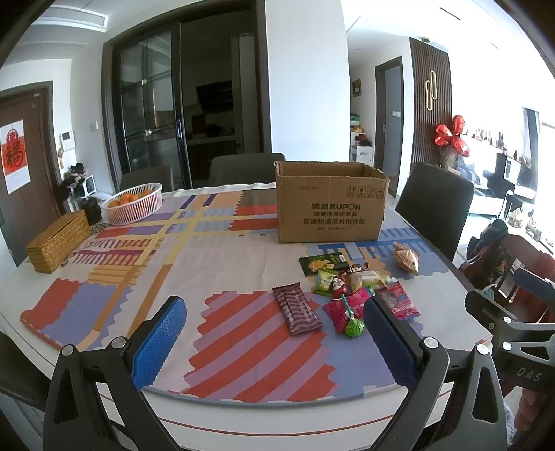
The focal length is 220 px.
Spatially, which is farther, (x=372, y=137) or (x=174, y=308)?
(x=372, y=137)

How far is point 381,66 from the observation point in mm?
2485

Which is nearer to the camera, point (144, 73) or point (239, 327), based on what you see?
point (239, 327)

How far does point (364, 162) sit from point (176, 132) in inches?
121.69

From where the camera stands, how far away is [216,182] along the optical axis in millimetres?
981

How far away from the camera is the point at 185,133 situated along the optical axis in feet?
5.193

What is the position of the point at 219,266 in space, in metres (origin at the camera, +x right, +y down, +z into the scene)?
(-0.114, 0.079, 0.404)

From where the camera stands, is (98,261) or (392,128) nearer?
(98,261)

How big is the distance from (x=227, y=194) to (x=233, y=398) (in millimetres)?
705

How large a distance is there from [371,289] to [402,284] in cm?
8.8

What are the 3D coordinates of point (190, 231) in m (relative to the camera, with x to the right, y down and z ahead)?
(-0.227, 0.015, 0.532)

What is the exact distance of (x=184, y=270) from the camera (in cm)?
39.1

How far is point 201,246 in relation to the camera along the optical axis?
1.531ft

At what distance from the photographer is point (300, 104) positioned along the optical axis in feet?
4.541

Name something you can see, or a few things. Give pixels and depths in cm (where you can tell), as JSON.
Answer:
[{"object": "green packet", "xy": [324, 262], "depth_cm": 38.6}, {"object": "woven box", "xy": [58, 239]}, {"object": "red packet", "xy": [399, 305], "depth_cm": 27.1}, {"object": "orange packet", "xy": [406, 257], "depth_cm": 34.7}, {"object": "green lollipop", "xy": [353, 325], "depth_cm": 24.4}, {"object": "table", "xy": [277, 418], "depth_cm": 15.7}]

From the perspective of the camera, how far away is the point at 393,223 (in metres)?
0.537

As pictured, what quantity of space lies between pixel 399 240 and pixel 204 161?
11.618 ft

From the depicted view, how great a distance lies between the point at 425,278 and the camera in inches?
13.19
